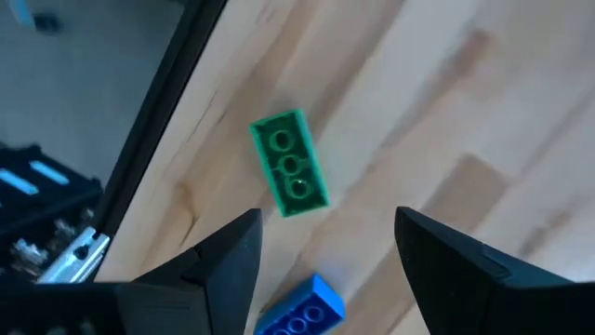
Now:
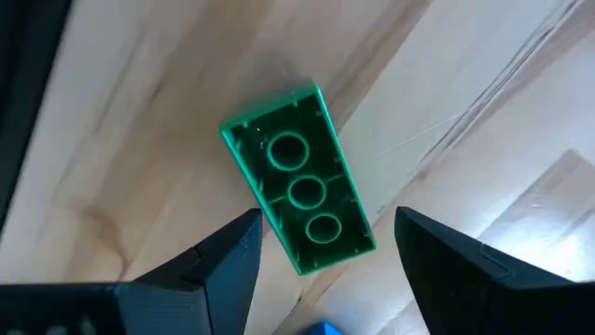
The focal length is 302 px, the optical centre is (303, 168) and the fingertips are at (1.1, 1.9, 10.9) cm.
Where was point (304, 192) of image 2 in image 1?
[288, 165]
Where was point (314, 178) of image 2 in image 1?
[293, 157]
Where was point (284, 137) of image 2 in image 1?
[279, 133]
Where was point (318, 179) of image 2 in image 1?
[295, 158]
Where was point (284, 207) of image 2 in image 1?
[278, 173]
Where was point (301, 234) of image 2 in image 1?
[285, 191]
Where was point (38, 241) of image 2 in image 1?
[148, 205]
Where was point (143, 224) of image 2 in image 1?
[208, 190]
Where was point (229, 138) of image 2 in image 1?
[253, 130]
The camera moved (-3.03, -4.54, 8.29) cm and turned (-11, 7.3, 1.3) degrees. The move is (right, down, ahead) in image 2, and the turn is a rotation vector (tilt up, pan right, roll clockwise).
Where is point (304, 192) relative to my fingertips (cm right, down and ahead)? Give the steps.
Match in image 1: (288, 165)
Lens distortion: small
With the camera's turn undone = (288, 165) rotated by (11, -7.3, -1.3) degrees = (247, 106)
Parallax in y = 106 - 192 = -86 px
Pixels from centre = 106 - 168 = -62 px
Depth = (focal length · move down - pixels from centre · move ahead) / parallax = (302 · (-4.54) - (-62) · 8.29) / (-86) = (-1371.08 - (-513.98)) / (-86) = -857.1 / (-86) = 10.0 cm
Right of the camera = (x - centre x) · depth / focal length = (304 - 303) · 10.0 / 302 = 0.0 cm
Down from the camera = (y - centre y) · depth / focal length = (192 - 168) · 10.0 / 302 = 0.8 cm
Offset = (right, down, depth) - fingertips = (0.0, 0.8, 10.0) - (1.1, 1.9, 10.9) = (-1.1, -1.1, -0.9) cm
Is that point where the fingertips would close? maybe
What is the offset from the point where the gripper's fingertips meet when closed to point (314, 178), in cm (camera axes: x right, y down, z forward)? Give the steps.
Match in image 1: (293, 157)
Lens distortion: small
With the camera's turn undone = (293, 157) rotated by (11, -7.3, -1.3) degrees = (252, 98)
Parallax in y = 98 - 178 = -80 px
Pixels from centre = 98 - 168 = -70 px
Depth = (focal length · move down - pixels from centre · move ahead) / parallax = (302 · (-4.54) - (-70) · 8.29) / (-80) = (-1371.08 - (-580.3)) / (-80) = -790.78 / (-80) = 9.9 cm
Right of the camera = (x - centre x) · depth / focal length = (314 - 303) · 9.9 / 302 = 0.4 cm
Down from the camera = (y - centre y) · depth / focal length = (178 - 168) · 9.9 / 302 = 0.3 cm
Offset = (right, down, depth) - fingertips = (0.4, 0.3, 9.9) - (1.1, 1.9, 10.9) = (-0.7, -1.6, -1.0) cm
Is that point where the fingertips would close? maybe
